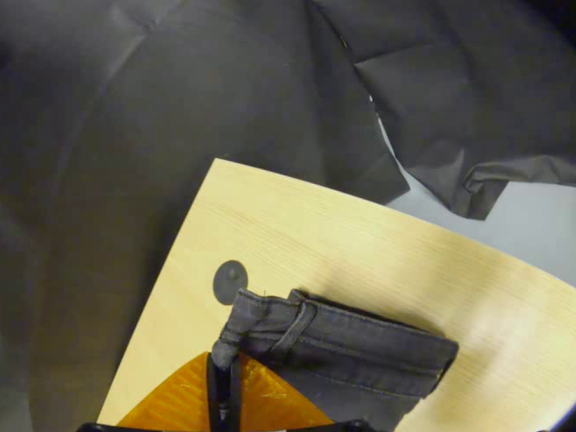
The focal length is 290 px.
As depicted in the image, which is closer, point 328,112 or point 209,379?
point 209,379

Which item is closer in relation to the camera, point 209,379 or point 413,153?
point 209,379

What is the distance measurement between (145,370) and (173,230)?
27.3 cm

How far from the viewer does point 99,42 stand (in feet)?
0.73

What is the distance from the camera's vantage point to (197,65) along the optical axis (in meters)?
0.33

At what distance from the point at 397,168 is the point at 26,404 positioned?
1217mm

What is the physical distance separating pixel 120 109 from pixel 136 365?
46.3 centimetres

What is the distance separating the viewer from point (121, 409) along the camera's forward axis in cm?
34.4

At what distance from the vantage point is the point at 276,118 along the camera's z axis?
0.43m

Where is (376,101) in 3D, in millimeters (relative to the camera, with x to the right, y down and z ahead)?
(240, -328, 638)

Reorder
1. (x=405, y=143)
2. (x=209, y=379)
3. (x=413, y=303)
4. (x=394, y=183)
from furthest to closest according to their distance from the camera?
1. (x=394, y=183)
2. (x=405, y=143)
3. (x=413, y=303)
4. (x=209, y=379)

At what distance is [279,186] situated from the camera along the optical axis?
32.0 centimetres

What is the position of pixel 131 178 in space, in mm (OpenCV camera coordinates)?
(-206, -62, 329)

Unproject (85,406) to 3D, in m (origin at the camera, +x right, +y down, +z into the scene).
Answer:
(-0.400, 0.462, 0.340)

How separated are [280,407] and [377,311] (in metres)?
0.15

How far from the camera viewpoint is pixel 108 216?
0.32 m

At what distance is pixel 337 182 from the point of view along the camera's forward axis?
2.485 feet

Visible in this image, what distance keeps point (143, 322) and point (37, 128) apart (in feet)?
1.23

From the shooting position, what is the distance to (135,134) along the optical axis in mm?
314

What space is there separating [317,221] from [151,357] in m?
0.35

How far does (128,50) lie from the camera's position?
0.844ft

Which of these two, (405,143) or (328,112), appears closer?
(328,112)

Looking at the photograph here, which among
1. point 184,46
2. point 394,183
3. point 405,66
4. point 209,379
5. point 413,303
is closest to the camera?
point 209,379
